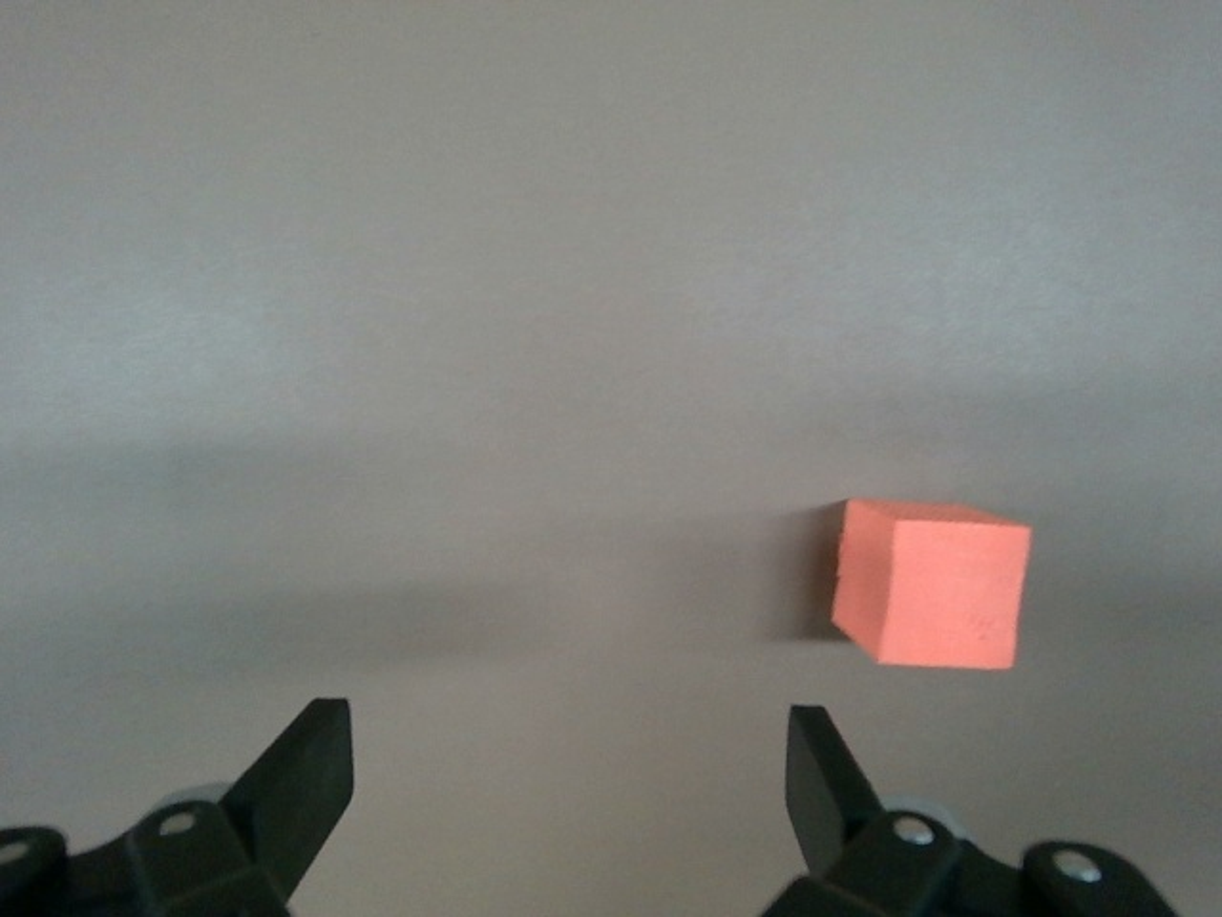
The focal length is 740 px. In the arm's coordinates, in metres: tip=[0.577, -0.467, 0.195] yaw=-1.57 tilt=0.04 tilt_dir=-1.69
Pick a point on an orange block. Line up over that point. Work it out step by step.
Orange block: at (930, 572)
Spot straight below the gripper: (581, 557)
Error right in the picture ≈ 0.146 m
Error up in the picture ≈ 0.002 m
Picture right, in the arm's axes = (cos(yaw), sin(yaw)) = (cos(-1.57), sin(-1.57)) = (0.001, -1.000)
Picture up, in the arm's axes = (-sin(yaw), cos(yaw)) = (1.000, 0.001)
Move = error right × picture right + error up × picture up = 0.146 × (0.001, -1.000) + 0.002 × (1.000, 0.001) = (0.002, -0.146) m
Goal = tip + move = (0.577, -0.467) + (0.002, -0.146) = (0.579, -0.613) m
Distance to move = √(0.002² + (-0.146)²) = 0.146 m
Lined up to begin with (within 0.02 m)? 0.146 ≥ 0.02, so no
